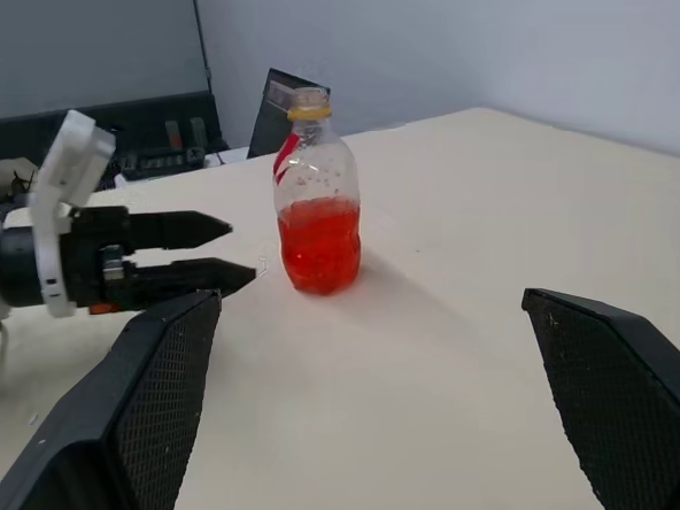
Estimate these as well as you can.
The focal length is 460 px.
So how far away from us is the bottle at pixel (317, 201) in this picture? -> Maybe 347 millimetres.
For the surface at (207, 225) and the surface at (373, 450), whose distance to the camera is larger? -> The more distant is the surface at (207, 225).
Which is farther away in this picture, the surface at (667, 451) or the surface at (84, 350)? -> the surface at (84, 350)
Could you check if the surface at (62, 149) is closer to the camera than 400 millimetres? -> Yes.
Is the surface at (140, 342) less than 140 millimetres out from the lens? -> Yes.
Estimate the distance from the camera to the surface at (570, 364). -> I'd say 86 millimetres.
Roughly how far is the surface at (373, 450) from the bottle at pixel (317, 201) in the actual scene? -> I get 182 millimetres.
